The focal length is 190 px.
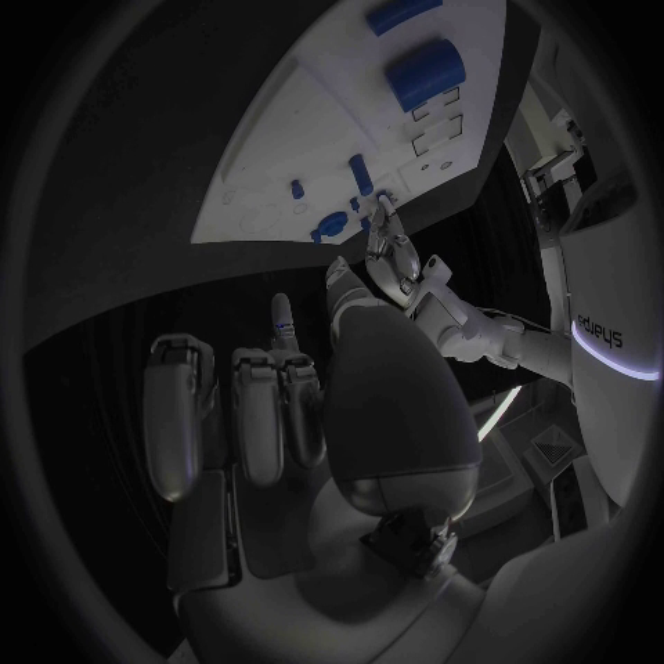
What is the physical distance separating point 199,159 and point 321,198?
0.547ft

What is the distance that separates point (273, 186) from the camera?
17.1 centimetres

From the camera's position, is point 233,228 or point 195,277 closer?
point 233,228

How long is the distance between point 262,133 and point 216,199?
0.298 ft

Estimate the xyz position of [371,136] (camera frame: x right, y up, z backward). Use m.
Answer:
(0.049, 0.175, -0.161)

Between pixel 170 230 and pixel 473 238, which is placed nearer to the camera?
pixel 170 230

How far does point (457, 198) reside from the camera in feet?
1.40

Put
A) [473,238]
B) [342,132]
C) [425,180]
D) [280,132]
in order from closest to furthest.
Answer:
[280,132], [342,132], [425,180], [473,238]

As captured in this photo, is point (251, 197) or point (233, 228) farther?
point (233, 228)

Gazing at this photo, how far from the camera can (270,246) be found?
349 mm

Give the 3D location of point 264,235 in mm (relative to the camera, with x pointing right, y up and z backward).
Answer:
(-107, 131, -292)

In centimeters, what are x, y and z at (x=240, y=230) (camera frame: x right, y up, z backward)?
(-12.9, 11.9, -24.0)

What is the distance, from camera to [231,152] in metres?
0.12

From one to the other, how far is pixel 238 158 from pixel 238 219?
10.7 cm

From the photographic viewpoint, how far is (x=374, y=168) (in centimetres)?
22.1

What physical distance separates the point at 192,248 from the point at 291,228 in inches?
6.66

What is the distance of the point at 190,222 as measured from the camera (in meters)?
0.17

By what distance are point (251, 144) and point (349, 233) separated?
36.7 cm

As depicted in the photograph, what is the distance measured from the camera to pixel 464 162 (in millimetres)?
236

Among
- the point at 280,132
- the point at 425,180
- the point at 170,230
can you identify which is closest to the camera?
the point at 280,132

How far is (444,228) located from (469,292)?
432 millimetres

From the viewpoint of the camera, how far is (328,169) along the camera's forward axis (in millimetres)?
181

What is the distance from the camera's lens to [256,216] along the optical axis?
0.753 feet
